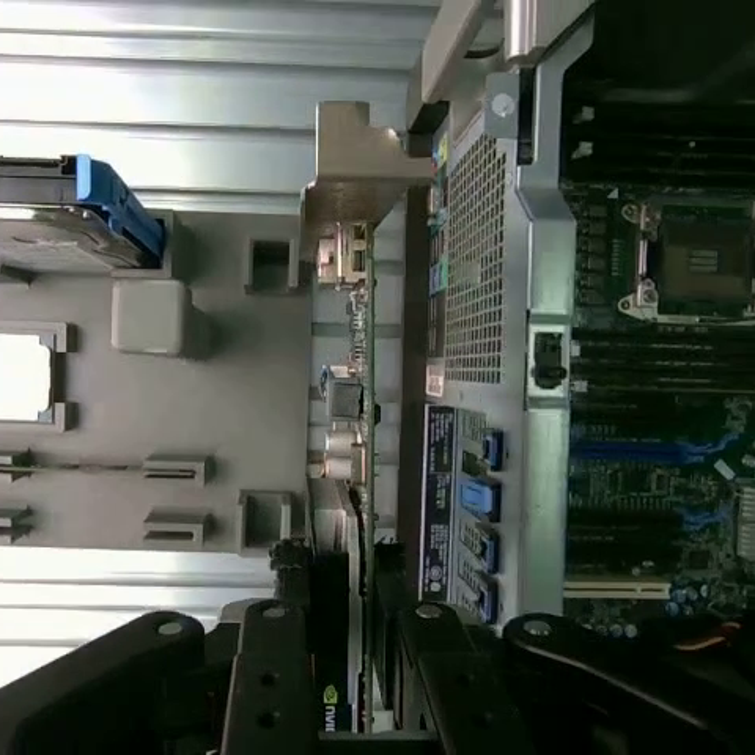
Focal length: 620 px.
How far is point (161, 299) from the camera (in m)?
0.236
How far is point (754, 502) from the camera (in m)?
0.369
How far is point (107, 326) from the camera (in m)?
0.376
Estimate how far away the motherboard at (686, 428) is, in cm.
37.2
